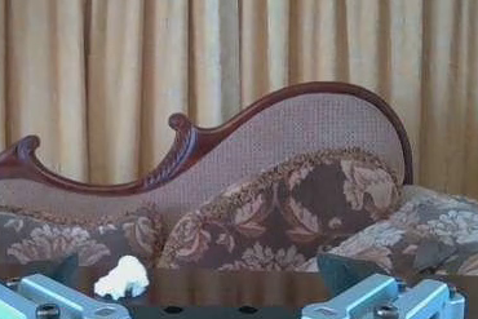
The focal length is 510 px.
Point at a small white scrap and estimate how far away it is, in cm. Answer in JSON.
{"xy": [129, 277], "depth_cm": 57.1}
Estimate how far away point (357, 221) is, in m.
1.48
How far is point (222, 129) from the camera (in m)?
1.85
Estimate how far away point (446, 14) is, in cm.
224.4
